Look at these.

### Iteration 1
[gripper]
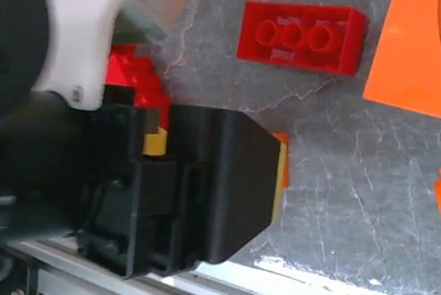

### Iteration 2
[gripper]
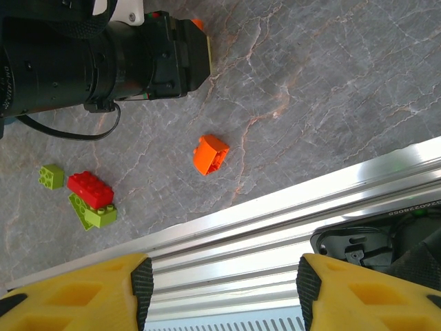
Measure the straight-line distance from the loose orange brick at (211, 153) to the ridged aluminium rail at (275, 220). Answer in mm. 103 mm
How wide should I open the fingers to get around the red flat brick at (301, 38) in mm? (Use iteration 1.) 33 mm
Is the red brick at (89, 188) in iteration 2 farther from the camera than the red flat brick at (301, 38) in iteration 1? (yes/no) Yes
